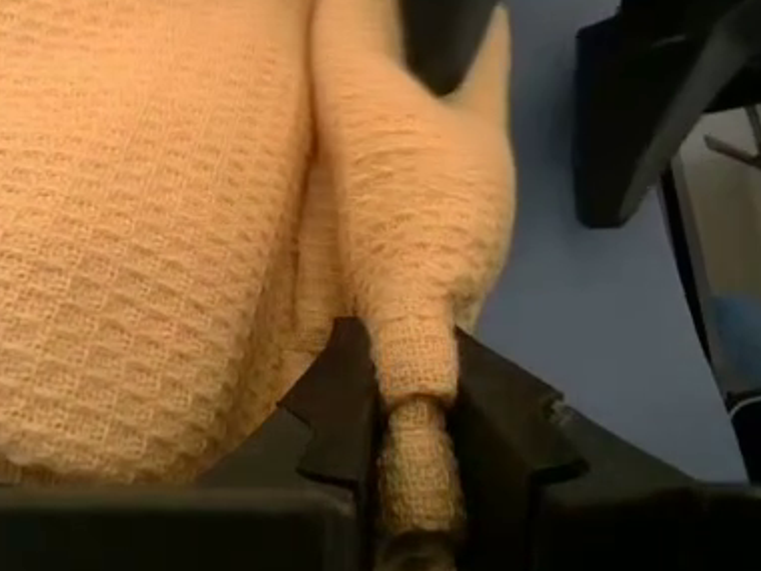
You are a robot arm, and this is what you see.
Please find the distance between the cloth at (x=79, y=157) and the gripper's fingertips.
2.3 inches
